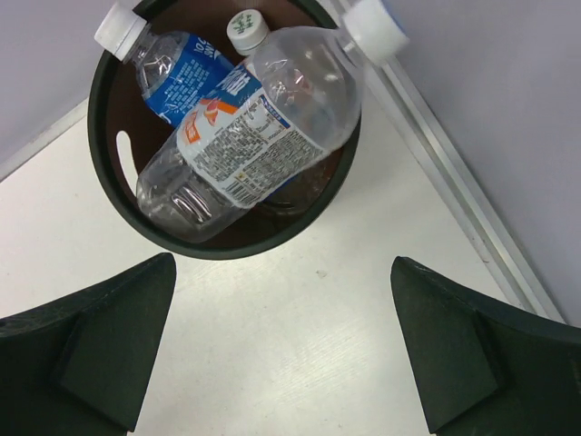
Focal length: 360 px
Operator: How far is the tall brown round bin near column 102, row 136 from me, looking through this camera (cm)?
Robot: That's 25.6 cm.
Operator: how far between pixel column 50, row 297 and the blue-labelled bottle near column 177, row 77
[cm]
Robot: ~48.6 cm
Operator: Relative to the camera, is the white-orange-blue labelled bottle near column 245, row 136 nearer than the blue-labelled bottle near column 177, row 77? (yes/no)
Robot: yes
